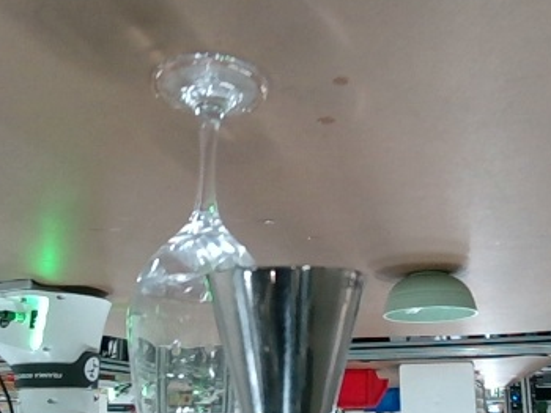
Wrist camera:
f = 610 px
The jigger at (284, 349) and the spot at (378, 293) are 89.0cm apart.
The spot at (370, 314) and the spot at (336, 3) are 94.4cm apart.
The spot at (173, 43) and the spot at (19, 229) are 40.1cm apart.
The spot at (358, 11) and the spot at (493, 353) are 192.1cm apart.
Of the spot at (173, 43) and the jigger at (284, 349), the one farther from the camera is the spot at (173, 43).
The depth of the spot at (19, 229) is 66.3cm.
